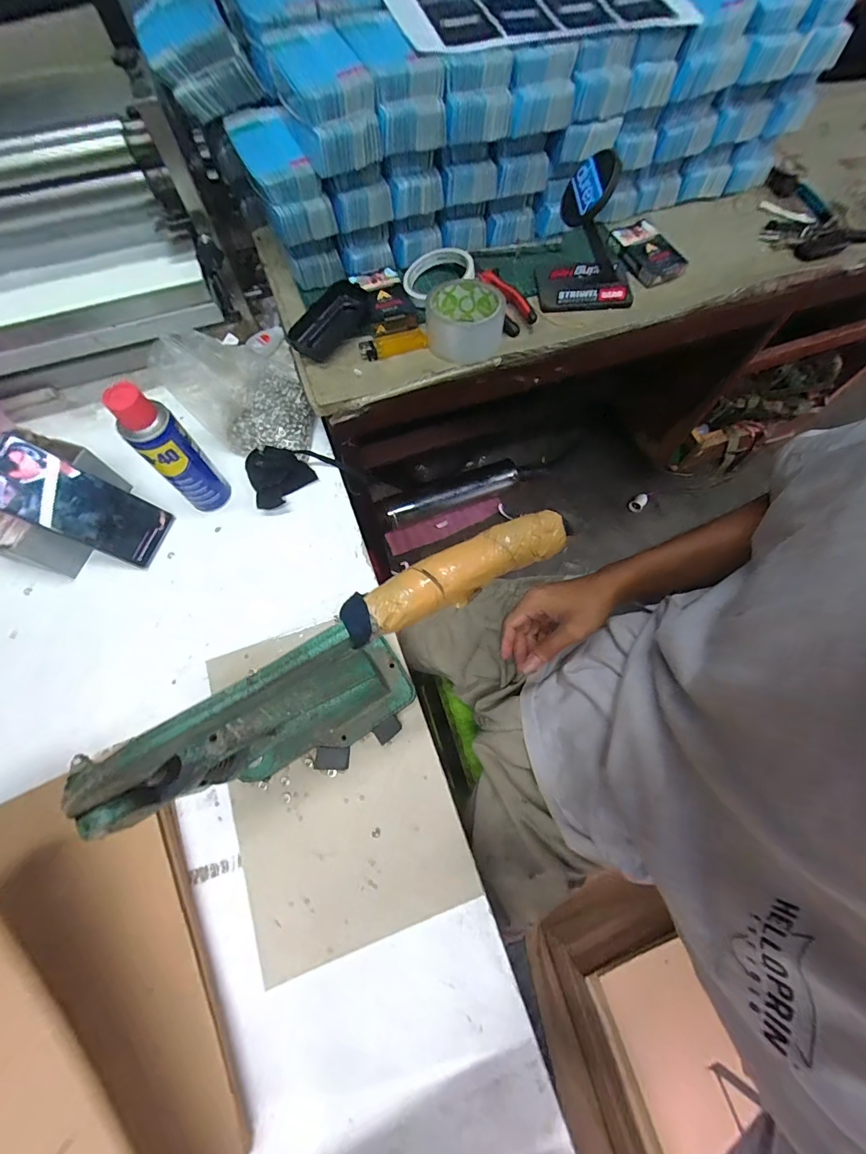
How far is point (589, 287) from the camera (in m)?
0.540
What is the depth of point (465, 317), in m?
0.477
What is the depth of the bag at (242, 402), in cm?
52.4
